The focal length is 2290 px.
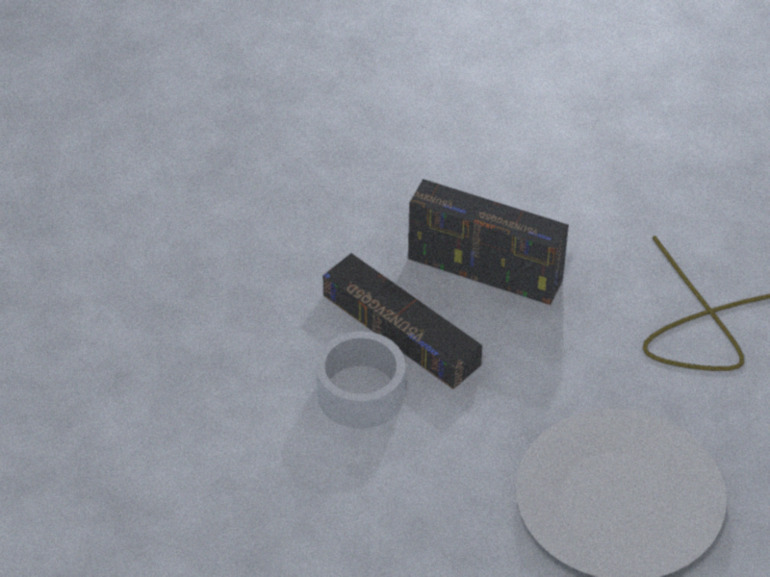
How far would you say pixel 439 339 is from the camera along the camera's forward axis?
245.9 cm

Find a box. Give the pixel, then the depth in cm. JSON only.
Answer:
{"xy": [487, 241], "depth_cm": 250.4}

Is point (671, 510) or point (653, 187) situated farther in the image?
point (653, 187)

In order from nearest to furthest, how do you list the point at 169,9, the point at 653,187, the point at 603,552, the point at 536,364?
the point at 603,552
the point at 536,364
the point at 653,187
the point at 169,9

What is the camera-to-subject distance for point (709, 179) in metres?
2.67

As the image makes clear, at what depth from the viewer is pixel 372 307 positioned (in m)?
2.49

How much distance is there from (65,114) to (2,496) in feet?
1.82

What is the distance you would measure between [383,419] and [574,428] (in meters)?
0.20

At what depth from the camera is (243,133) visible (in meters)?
2.71

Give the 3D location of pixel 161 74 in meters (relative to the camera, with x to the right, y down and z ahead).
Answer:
(-0.271, -0.259, 2.773)

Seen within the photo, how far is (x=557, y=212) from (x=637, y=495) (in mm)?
406

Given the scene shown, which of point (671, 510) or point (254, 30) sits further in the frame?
point (254, 30)

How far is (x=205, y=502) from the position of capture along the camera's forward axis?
2.36 m

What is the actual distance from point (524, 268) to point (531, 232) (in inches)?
1.96

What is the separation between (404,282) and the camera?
2560 millimetres

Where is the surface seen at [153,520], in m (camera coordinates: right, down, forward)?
(-0.237, 0.238, 2.347)

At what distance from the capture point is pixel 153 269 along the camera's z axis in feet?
8.43

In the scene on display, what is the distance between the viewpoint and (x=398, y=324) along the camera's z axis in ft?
8.11
